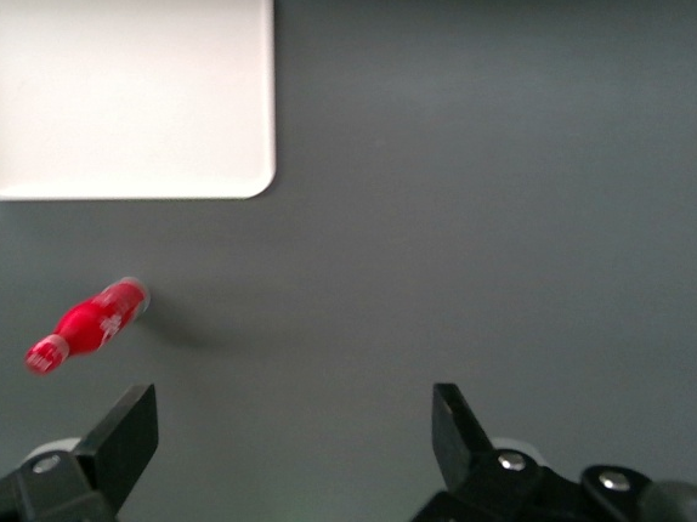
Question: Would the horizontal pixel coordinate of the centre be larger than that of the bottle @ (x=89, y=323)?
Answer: yes

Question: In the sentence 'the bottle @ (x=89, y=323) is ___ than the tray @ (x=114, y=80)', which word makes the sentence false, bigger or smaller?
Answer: bigger

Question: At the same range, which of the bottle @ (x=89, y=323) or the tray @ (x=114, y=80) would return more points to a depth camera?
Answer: the tray

